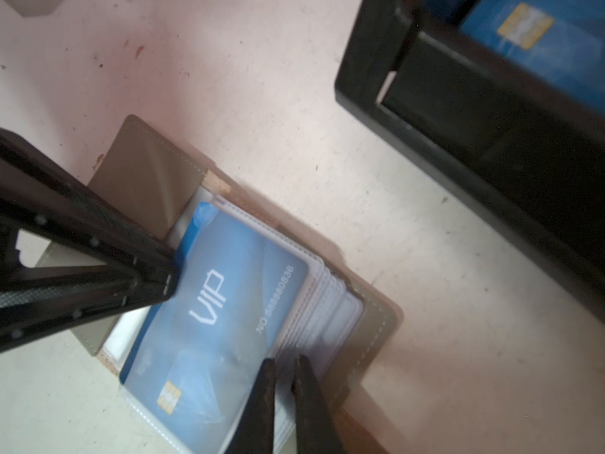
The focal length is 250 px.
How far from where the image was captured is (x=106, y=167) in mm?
133

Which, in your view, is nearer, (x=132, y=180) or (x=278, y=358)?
(x=278, y=358)

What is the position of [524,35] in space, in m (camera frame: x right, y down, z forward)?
(0.066, -0.054, 0.081)

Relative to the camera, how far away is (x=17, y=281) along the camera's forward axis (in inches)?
3.57

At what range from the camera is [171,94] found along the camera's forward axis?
5.14 inches

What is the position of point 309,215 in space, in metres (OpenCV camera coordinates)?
(0.002, -0.005, 0.108)

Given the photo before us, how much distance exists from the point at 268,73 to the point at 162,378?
5.34 inches

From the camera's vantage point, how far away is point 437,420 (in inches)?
3.61

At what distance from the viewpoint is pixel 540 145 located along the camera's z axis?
5.8cm

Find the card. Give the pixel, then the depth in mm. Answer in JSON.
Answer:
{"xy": [219, 314], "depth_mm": 101}

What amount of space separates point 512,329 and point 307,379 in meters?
0.07

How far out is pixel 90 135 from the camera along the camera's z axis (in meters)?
0.14

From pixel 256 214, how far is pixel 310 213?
0.98 inches

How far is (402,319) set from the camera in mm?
97

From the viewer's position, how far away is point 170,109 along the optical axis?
130 mm

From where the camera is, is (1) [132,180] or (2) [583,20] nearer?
(2) [583,20]

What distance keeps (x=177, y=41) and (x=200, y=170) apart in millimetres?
71

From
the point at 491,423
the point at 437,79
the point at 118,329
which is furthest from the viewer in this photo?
the point at 118,329
